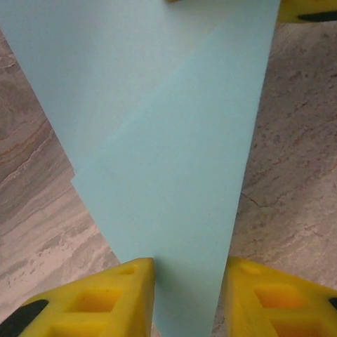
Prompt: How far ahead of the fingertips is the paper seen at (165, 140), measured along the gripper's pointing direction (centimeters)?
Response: Looks like 1.4 cm.

